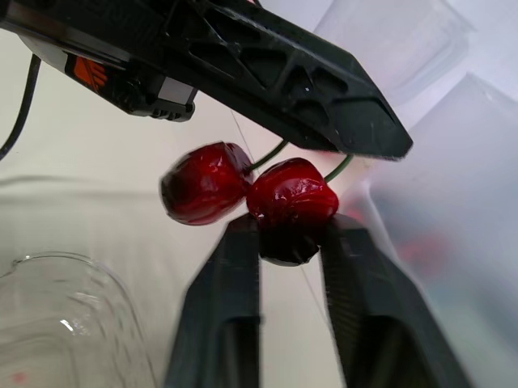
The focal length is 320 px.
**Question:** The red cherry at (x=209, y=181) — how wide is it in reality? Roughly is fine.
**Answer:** I'd put it at 2 centimeters.

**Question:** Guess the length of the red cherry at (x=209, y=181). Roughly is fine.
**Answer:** I'd put the red cherry at (x=209, y=181) at 3 centimeters.

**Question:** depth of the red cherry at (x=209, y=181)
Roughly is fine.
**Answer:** About 9 centimeters from the camera.

